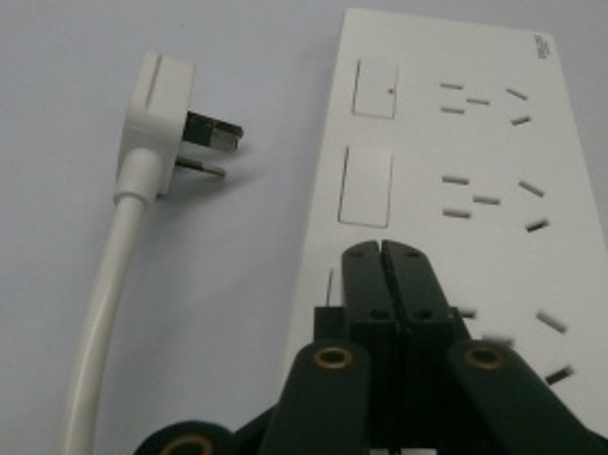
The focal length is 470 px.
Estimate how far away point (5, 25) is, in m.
0.207
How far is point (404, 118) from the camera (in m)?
0.155
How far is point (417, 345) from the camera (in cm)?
7.6
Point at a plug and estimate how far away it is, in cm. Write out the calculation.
Position in the image: (162, 125)
Endpoints: (127, 111), (234, 149)
Span in the image = √((234 − 127)² + (149 − 111)²) = 114 px
True span ≈ 3.6 cm
Distance = focal length × true span / span in the image = 470 × 3.6 / 114 = 14.8 cm
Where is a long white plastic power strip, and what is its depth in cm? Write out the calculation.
Position in the image: (452, 175)
Endpoints: (313, 189), (603, 240)
Span in the image = √((603 − 313)² + (240 − 189)²) = 294 px
True span ≈ 8.5 cm
Distance = focal length × true span / span in the image = 470 × 8.5 / 294 = 13.6 cm
